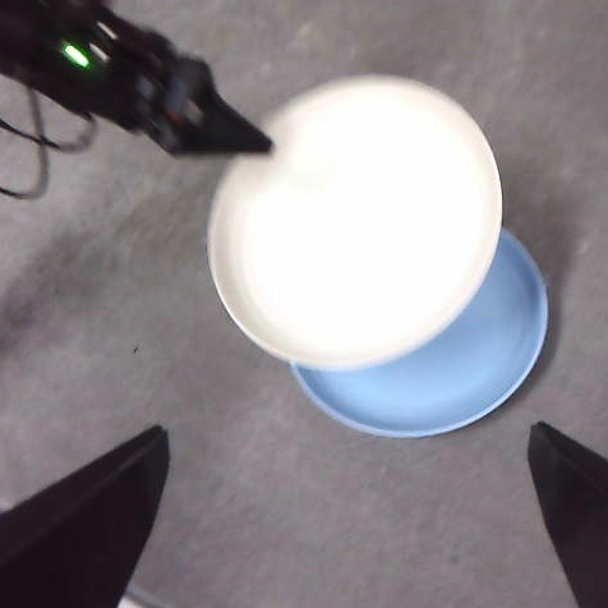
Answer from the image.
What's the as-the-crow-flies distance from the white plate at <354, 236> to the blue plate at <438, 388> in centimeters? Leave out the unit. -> 13.0
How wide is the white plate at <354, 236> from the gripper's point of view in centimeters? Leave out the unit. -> 20.0
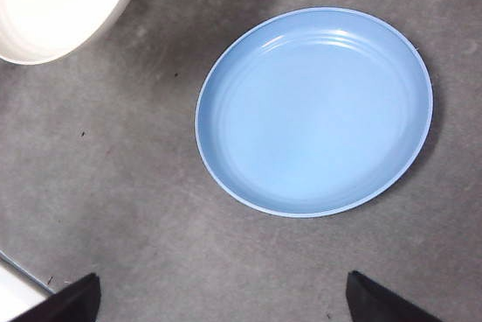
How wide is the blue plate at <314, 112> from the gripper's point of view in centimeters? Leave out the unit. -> 19.8
